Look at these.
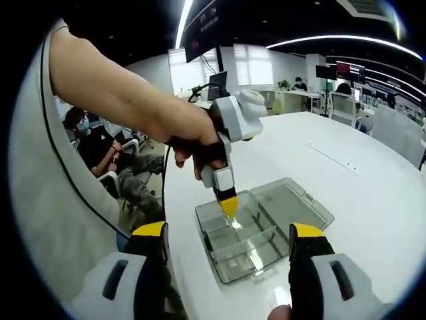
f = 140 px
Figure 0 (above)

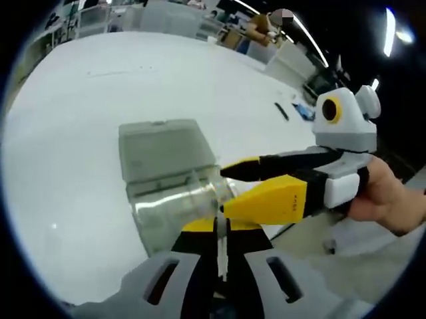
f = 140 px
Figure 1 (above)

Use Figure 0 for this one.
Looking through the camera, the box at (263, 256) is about twenty centimetres away.
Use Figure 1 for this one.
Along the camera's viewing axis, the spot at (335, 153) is twelve centimetres out.
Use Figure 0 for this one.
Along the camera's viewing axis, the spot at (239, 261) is twenty centimetres out.
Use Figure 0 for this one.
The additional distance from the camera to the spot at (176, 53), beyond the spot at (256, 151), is two hundred sixty-four centimetres.
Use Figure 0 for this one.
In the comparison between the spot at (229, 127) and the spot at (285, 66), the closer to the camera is the spot at (229, 127).
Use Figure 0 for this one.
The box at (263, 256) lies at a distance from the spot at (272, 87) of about five hundred fifty-eight centimetres.
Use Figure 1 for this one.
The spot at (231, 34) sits three hundred twelve centimetres from the camera.
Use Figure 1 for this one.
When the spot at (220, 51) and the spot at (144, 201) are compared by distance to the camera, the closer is the spot at (144, 201).
